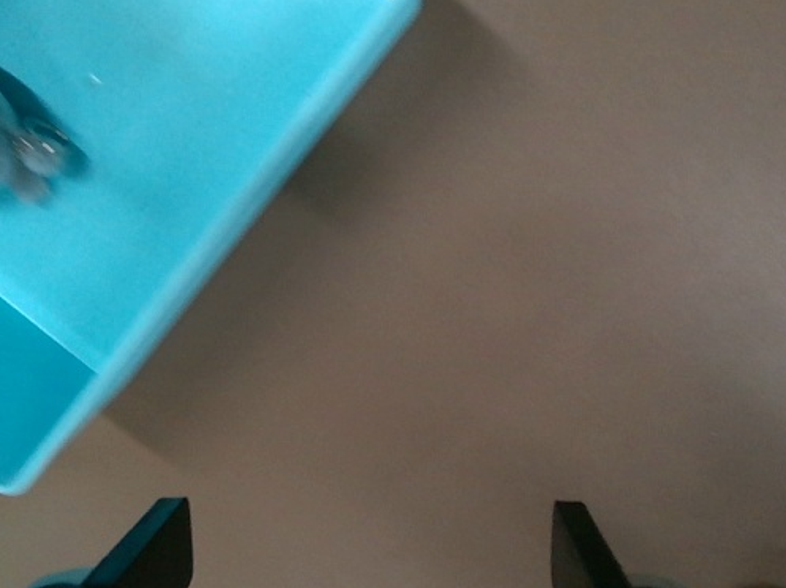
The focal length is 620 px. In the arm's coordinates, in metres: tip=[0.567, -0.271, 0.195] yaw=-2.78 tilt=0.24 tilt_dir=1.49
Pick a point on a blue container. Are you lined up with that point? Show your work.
Blue container: pixel (195, 48)
Spot straight below the gripper: (426, 309)
Offset right in the image ≈ -0.120 m
Offset up in the image ≈ 0.144 m
Image right, in the arm's axes = (cos(yaw), sin(yaw)) = (cos(-2.78), sin(-2.78)) = (-0.935, -0.354)
Image up, in the arm's axes = (-sin(yaw), cos(yaw)) = (0.354, -0.935)
Move = offset right · image right + offset up · image up = -0.120 · (-0.935, -0.354) + 0.144 · (0.354, -0.935) = (0.163, -0.092) m
Target = tip + move = (0.567, -0.271) + (0.163, -0.092) = (0.730, -0.363) m
Distance to move = √(0.163² + (-0.092)²) = 0.187 m
Lined up (within 0.02 m)? 0.187 ≥ 0.02, so no
